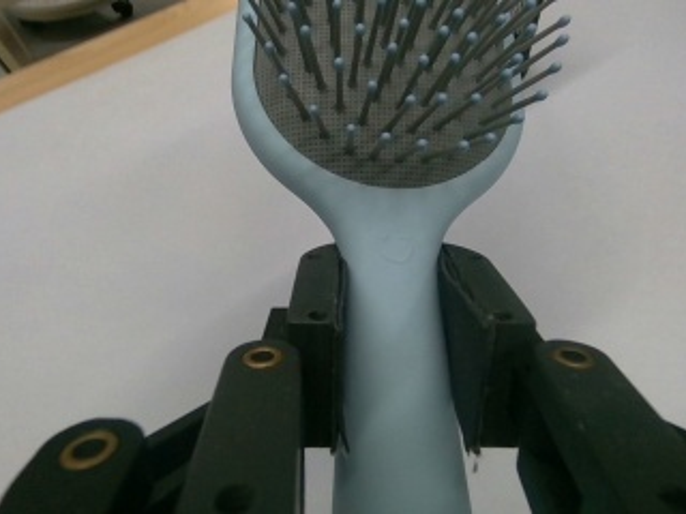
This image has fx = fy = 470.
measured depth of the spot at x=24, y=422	7.8 inches
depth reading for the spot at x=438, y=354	3.4 inches
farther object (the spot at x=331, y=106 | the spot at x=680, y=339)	the spot at x=680, y=339
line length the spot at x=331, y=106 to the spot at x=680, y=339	7.0 inches
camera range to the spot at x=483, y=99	3.7 inches
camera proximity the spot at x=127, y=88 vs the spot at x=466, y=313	the spot at x=466, y=313
